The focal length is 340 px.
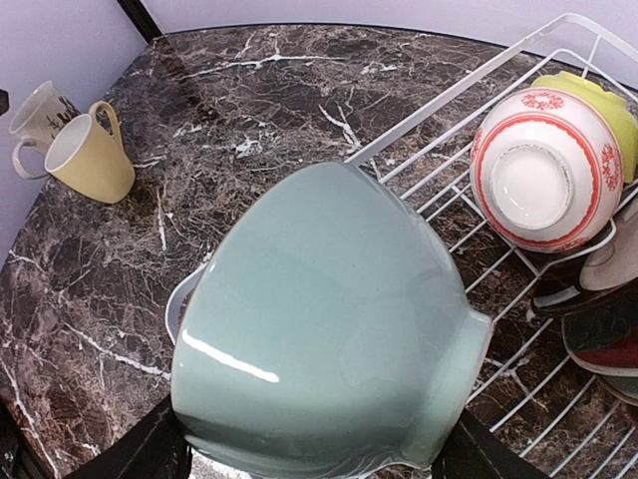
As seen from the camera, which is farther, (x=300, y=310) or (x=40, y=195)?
(x=40, y=195)

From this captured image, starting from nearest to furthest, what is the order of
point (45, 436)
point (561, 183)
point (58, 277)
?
point (561, 183) < point (45, 436) < point (58, 277)

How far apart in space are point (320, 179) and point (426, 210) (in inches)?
8.71

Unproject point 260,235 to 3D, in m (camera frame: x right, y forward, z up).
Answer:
(-0.011, 0.075, 0.001)

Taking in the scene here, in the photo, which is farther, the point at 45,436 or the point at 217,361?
the point at 45,436

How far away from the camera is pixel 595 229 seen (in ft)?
0.510

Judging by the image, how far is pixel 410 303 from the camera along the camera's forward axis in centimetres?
7.4

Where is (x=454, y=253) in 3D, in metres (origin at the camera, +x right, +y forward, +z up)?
(0.117, 0.261, -0.011)

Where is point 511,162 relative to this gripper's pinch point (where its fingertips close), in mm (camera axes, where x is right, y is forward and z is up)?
(109, 66, 94)

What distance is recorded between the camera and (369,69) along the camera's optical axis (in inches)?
14.57

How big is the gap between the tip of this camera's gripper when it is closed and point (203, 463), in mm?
220

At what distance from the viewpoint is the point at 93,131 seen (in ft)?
1.021

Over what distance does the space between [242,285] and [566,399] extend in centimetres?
26.5

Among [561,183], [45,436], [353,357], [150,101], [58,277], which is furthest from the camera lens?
[150,101]

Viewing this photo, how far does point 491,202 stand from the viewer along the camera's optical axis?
18.7 centimetres

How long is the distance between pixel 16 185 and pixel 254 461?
0.662 metres

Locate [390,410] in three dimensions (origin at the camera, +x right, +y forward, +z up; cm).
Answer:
(1.8, 6.8, -3.8)

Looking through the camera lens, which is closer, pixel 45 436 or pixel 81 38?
pixel 45 436

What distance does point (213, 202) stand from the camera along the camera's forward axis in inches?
13.59

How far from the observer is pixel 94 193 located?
35.4cm

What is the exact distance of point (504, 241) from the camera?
252 millimetres

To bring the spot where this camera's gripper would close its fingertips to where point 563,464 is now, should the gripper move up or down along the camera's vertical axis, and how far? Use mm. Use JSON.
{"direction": "down", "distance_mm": 117}

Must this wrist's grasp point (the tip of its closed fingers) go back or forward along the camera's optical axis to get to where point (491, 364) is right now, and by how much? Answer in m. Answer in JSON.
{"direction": "forward", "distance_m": 0.126}

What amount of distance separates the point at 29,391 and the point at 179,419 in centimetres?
44.0

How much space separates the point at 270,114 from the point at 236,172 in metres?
0.084

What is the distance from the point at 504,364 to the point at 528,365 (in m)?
0.020

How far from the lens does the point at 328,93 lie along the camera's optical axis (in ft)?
1.209
